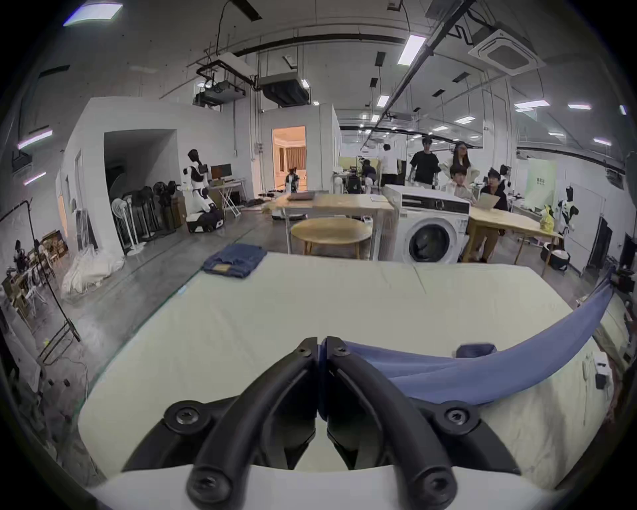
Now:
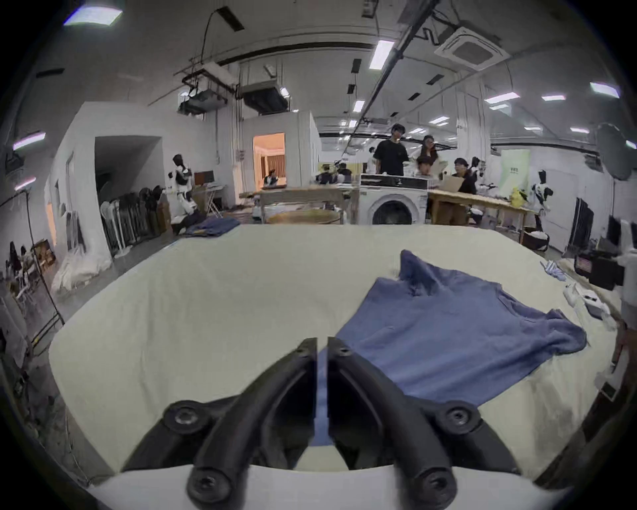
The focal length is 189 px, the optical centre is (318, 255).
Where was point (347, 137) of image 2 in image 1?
[368, 131]
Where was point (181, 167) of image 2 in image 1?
[197, 163]
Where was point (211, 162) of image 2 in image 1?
[228, 155]
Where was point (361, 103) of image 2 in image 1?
[385, 98]
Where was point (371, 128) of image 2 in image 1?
[393, 123]
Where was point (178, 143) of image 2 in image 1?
[193, 136]
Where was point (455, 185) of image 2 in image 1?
[490, 203]
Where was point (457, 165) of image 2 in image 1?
[491, 178]
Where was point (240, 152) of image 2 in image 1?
[259, 145]
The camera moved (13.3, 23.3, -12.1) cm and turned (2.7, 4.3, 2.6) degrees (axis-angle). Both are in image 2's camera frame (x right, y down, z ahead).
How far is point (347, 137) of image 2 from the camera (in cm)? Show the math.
In image 1: (368, 131)
Lens distortion: too large to triangulate
Depth by eye ~ 715.2 cm
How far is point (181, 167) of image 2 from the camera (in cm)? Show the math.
In image 1: (197, 163)
Lens distortion: too large to triangulate
Depth by eye ~ 266.1 cm
